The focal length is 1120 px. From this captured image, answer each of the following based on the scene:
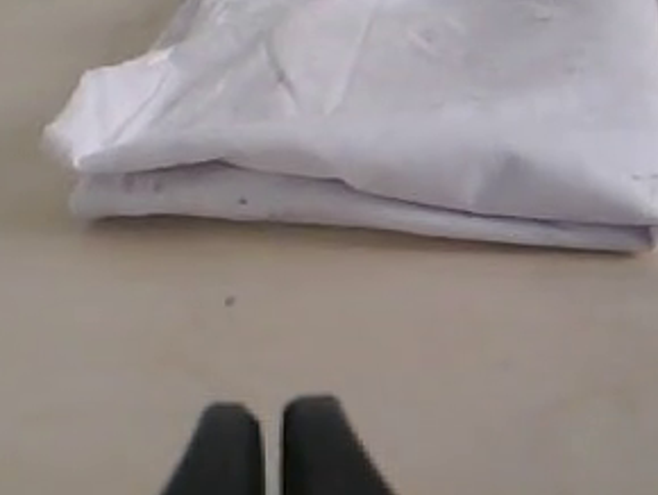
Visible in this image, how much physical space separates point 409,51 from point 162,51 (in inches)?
4.20

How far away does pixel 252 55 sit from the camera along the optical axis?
0.46 metres

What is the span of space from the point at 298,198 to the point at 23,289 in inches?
4.42

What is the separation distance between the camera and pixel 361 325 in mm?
382

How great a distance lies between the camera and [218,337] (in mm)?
388

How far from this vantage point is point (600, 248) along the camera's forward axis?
1.278ft

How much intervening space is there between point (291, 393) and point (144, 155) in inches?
4.36

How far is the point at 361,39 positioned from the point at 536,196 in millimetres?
118

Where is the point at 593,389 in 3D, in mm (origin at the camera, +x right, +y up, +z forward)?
(80, -43, 347)

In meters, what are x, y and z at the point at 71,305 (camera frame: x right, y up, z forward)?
(-0.096, -0.022, 0.414)

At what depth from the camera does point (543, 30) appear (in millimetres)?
445

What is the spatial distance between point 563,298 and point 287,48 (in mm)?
156

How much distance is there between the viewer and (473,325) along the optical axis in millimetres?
374

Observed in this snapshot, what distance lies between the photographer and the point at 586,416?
339 millimetres

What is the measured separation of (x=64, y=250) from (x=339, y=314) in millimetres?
123

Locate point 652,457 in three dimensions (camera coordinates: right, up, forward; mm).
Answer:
(90, -58, 325)

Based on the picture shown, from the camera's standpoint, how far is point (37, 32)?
1.938 ft

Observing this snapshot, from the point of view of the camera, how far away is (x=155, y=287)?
415 millimetres
